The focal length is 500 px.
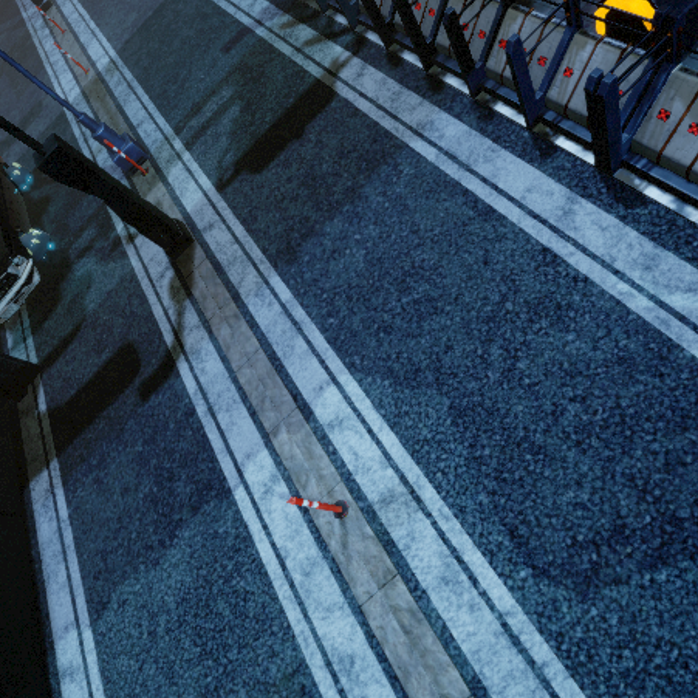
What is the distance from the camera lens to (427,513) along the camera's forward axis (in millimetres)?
5232

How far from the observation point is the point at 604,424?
4.64 m

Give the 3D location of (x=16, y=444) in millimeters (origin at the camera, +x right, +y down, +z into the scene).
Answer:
(-6141, 1798, 9805)

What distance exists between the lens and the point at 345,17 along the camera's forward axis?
9140mm

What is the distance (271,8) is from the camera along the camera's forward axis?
11.3 metres

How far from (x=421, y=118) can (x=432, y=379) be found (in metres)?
4.27

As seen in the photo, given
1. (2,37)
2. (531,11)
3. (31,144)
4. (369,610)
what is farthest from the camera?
(2,37)

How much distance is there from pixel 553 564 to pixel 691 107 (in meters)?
4.71

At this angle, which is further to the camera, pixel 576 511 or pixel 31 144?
pixel 31 144

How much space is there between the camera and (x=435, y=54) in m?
7.66

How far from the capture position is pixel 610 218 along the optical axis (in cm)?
537

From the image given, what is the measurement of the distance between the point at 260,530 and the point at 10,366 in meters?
6.70

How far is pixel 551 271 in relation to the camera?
5.51m

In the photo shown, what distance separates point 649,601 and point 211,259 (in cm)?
792

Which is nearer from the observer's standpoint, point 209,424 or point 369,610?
point 369,610

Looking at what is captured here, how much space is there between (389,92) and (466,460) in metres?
6.19

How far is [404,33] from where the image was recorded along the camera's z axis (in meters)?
8.22

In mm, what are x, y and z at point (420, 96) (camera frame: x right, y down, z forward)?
(1146, -3951, 7740)

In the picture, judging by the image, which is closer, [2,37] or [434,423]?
[434,423]

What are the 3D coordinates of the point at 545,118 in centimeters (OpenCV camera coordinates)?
(252, -293, 614)

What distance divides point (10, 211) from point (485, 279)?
9.79 meters

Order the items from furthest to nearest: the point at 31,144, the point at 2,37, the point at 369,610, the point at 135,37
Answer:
the point at 2,37 > the point at 135,37 > the point at 31,144 > the point at 369,610

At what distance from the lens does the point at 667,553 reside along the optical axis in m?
4.00
